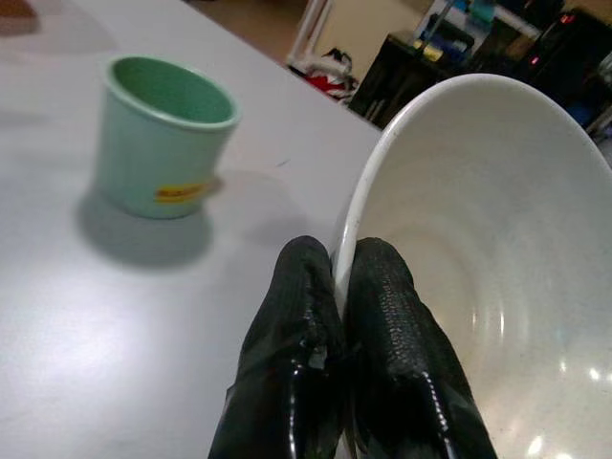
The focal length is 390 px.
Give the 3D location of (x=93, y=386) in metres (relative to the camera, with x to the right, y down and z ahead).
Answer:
(-0.101, 0.078, 0.185)

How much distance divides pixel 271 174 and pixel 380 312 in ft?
1.099

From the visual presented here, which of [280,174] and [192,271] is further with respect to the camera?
[280,174]

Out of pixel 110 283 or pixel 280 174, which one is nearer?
pixel 110 283

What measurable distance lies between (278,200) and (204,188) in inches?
3.70

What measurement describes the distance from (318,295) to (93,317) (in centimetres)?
18.7

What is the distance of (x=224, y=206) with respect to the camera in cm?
32.2

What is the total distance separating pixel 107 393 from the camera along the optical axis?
0.609 ft

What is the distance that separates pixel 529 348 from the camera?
16.5cm

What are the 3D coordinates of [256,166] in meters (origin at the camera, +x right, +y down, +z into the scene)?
(-0.049, -0.057, 0.388)

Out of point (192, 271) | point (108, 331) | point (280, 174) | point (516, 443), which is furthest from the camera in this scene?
point (280, 174)

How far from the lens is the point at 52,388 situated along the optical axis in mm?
177

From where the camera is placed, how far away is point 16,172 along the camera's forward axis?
0.255 m

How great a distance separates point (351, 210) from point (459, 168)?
3.36 inches

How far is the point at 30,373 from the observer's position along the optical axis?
0.177 metres

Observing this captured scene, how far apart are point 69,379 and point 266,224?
18.1 centimetres

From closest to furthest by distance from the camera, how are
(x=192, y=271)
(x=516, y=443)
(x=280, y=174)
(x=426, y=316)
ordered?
1. (x=426, y=316)
2. (x=516, y=443)
3. (x=192, y=271)
4. (x=280, y=174)

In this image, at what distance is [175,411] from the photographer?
193mm

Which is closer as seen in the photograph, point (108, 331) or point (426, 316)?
point (426, 316)

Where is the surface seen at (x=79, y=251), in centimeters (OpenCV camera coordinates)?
(-13.6, 1.6, 23.4)

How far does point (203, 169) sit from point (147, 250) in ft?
0.211

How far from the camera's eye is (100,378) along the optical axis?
7.44 inches

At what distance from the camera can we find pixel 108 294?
0.222 metres
